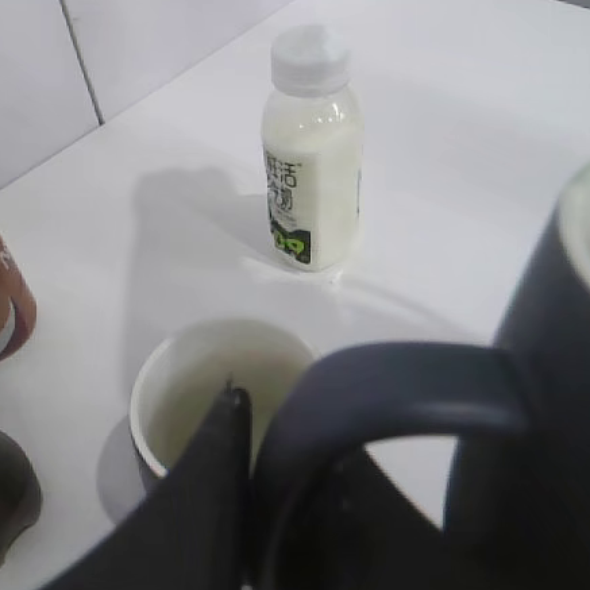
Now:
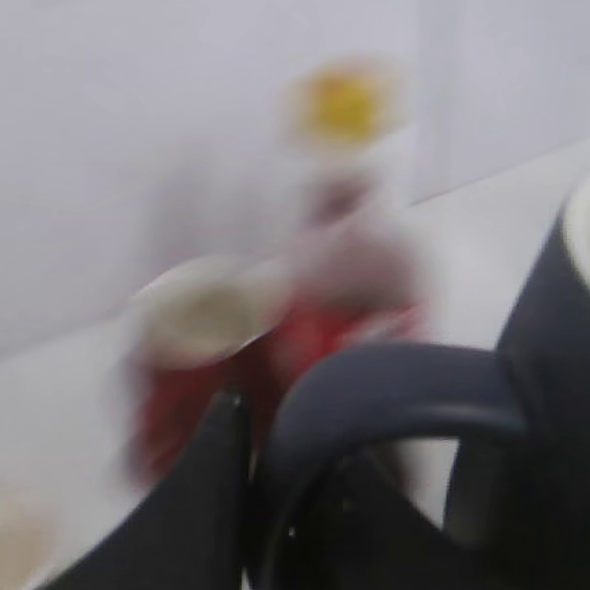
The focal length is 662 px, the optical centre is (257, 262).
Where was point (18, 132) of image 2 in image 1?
out of view
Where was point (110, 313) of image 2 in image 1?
out of view
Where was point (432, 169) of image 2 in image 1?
[83, 91]
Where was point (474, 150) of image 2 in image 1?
[127, 59]
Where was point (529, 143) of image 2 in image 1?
[191, 37]
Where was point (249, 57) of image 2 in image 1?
out of view
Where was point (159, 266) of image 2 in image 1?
out of view
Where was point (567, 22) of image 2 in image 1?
out of view
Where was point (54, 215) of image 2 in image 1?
out of view
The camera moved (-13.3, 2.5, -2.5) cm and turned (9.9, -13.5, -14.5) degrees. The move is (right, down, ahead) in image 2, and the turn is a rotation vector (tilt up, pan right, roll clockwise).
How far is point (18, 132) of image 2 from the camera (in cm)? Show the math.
In image 1: out of view, so can't triangulate
Depth ≈ 37.6 cm
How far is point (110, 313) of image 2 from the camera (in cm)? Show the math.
In image 1: out of view, so can't triangulate
Depth ≈ 47.6 cm
